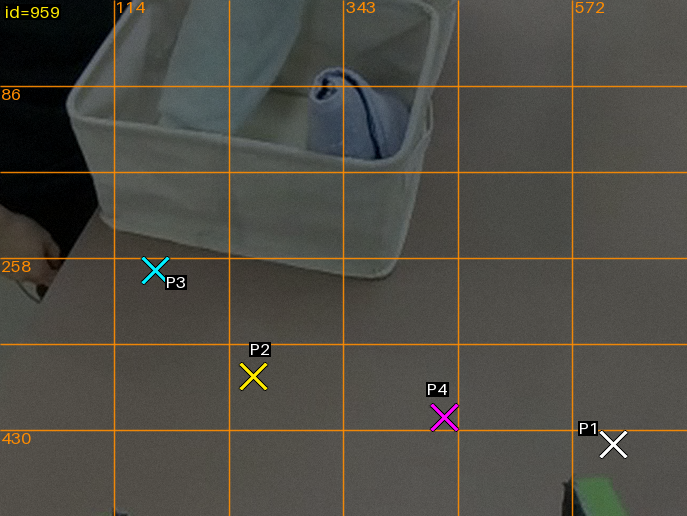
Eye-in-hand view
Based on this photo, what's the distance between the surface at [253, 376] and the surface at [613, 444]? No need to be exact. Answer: 30 cm.
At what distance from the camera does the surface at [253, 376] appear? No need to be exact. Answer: 61 cm.
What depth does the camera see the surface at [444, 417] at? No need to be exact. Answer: 60 cm.
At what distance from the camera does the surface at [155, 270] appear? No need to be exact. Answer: 67 cm.
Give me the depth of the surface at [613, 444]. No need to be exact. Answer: 58 cm.
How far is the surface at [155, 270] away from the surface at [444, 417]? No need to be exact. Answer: 28 cm.
